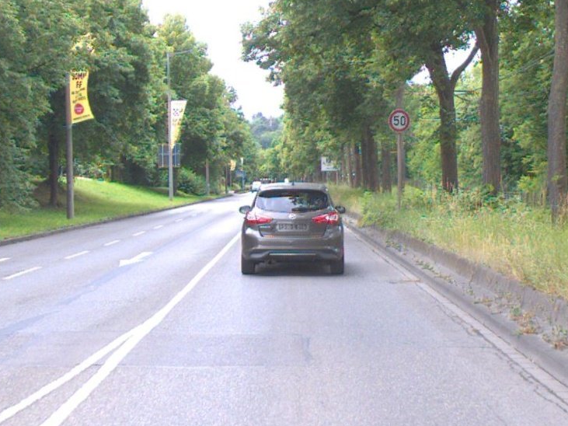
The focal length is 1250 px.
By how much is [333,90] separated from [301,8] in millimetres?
28726

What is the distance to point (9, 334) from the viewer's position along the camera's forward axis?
41.7 ft

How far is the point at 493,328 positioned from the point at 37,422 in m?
6.42

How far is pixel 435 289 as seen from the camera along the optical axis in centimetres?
1839

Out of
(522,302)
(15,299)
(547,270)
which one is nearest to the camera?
(547,270)

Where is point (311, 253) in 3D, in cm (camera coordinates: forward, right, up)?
(2041, 44, -62)

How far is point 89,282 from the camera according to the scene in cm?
1971

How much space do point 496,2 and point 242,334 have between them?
689 inches

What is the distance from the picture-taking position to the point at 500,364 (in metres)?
10.8

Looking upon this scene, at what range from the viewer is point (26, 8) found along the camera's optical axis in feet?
138

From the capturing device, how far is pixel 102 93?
57.5 metres

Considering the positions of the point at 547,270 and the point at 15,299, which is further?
the point at 15,299

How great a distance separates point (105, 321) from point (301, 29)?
21016 mm

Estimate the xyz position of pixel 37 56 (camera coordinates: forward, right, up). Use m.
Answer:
(44.39, -8.67, 5.27)

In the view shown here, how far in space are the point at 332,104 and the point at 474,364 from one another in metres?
56.7

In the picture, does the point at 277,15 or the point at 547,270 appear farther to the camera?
the point at 277,15

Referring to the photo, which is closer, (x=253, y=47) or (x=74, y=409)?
(x=74, y=409)

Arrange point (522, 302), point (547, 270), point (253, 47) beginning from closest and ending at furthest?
point (547, 270)
point (522, 302)
point (253, 47)

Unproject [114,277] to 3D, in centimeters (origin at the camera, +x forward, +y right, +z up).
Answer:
(2043, -274, -100)

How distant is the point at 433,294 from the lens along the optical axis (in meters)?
17.6

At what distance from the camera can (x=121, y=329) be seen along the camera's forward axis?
13.2m

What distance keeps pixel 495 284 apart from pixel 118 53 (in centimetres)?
4384

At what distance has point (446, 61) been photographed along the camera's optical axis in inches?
1470
